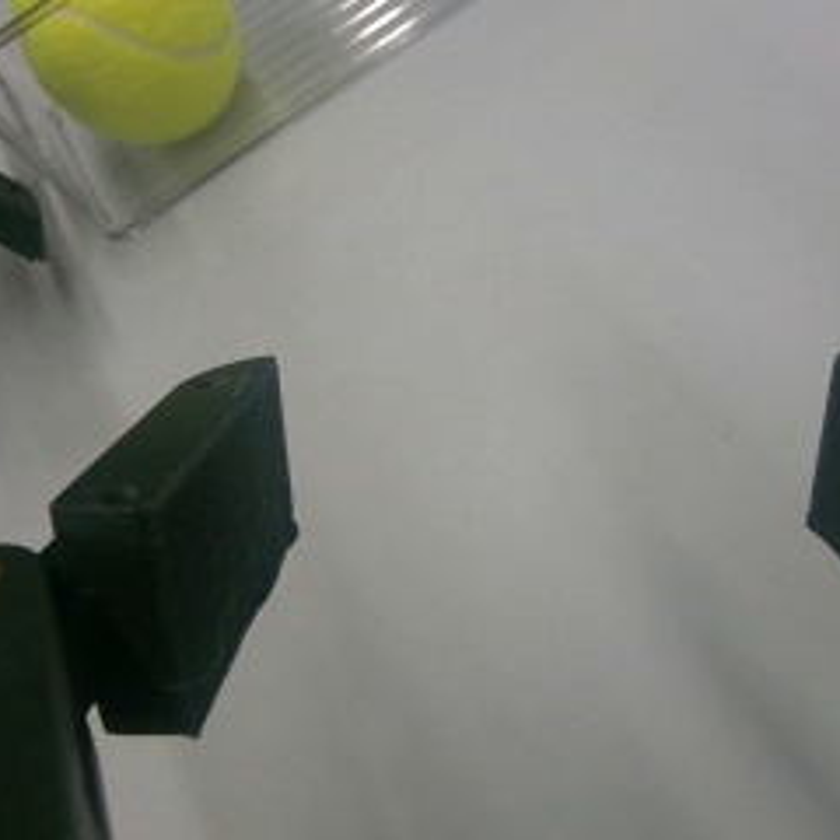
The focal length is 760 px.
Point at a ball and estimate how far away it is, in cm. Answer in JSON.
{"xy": [131, 61], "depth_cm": 23.2}
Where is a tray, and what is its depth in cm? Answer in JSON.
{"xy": [285, 89], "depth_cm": 27.6}
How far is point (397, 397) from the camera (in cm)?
20.9
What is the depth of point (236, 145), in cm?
27.0
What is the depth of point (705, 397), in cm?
18.5
